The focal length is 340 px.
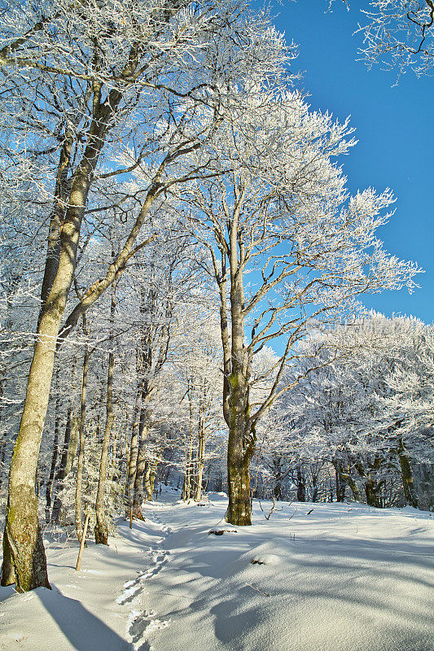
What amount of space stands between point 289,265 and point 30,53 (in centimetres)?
553

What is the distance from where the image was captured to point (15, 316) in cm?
1093

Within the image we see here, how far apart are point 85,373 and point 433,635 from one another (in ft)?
25.1

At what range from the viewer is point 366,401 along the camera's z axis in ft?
57.2

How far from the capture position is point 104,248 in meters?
9.52

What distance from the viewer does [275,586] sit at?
2699mm

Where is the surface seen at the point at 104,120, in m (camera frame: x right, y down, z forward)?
(-1.49, -2.72, 4.46)

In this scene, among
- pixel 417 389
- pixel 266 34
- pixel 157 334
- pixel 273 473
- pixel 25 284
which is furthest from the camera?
pixel 273 473

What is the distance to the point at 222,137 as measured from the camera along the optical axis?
4.93 metres

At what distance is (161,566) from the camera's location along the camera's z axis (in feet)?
16.6

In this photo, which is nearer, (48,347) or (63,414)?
(48,347)

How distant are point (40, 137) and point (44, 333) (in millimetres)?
3096

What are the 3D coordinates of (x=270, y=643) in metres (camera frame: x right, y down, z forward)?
(0.32, 1.90, 2.01)

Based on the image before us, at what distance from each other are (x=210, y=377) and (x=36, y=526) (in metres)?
12.0

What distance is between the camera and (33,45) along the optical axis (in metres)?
3.55

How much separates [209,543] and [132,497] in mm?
6354

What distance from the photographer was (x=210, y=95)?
452 cm

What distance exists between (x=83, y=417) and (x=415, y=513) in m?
10.2

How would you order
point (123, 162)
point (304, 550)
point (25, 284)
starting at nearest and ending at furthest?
point (304, 550)
point (123, 162)
point (25, 284)

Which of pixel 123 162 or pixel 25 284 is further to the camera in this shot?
pixel 25 284

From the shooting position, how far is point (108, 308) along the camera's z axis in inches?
392

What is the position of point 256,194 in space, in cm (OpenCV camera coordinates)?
(86, -285, 727)

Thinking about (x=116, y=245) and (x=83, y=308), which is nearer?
(x=83, y=308)
